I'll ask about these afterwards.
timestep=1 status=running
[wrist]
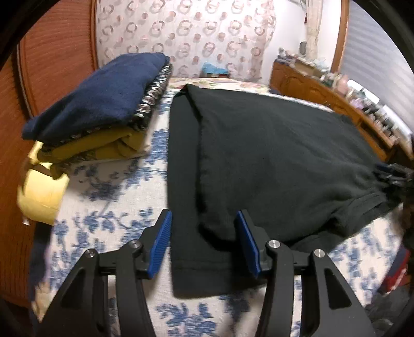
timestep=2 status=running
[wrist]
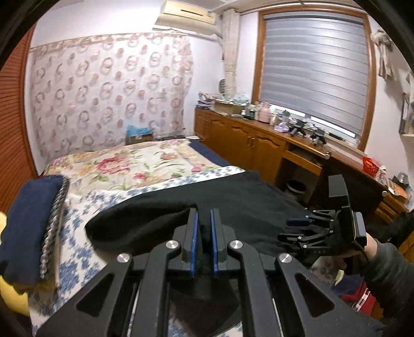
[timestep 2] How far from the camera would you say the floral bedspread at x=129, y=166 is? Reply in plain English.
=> The floral bedspread at x=129, y=166 sits 1.055 metres from the camera.
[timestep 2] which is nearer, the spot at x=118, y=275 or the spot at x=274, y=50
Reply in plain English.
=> For the spot at x=118, y=275 versus the spot at x=274, y=50, closer to the camera is the spot at x=118, y=275.
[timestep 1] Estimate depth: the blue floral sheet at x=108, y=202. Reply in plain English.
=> The distance between the lens and the blue floral sheet at x=108, y=202 is 0.129 metres.
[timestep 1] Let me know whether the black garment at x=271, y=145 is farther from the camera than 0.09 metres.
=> Yes
